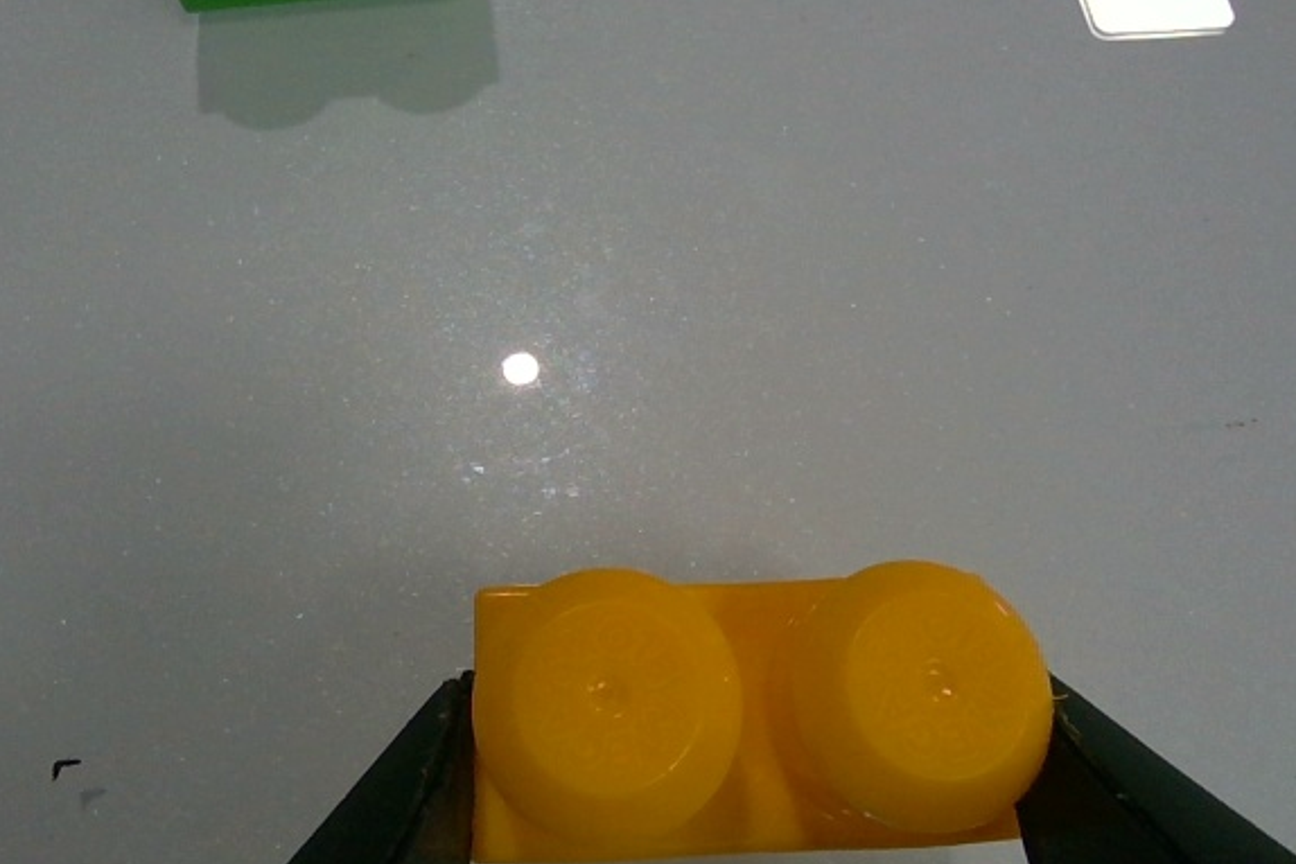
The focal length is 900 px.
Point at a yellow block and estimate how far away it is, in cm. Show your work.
Location: (870, 709)
Edge pixels: (472, 718), (1052, 704)
Span in the image = √((1052 − 472)² + (718 − 704)²) = 580 px
True span ≈ 5.5 cm
Depth = focal length × true span / span in the image = 900 × 5.5 / 580 = 8.5 cm
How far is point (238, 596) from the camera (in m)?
0.152
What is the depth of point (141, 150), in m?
0.184
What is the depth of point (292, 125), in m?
0.187
